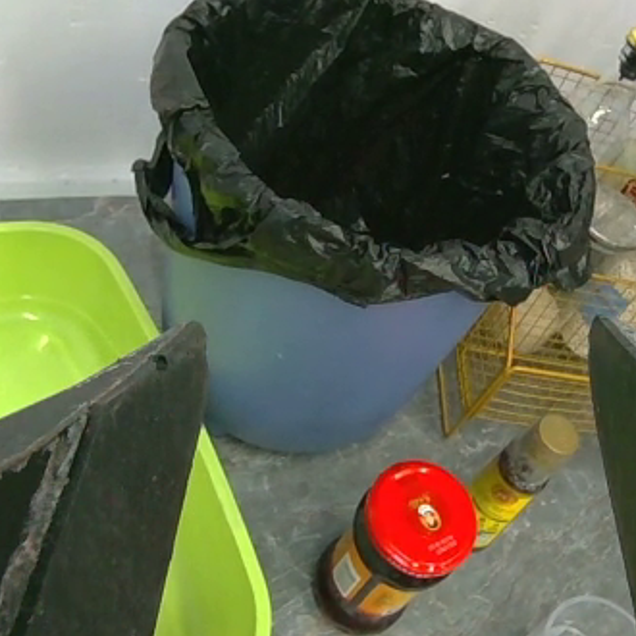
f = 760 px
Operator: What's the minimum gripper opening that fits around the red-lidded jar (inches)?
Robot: 2.2 in
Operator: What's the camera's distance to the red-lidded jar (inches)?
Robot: 16.3 in
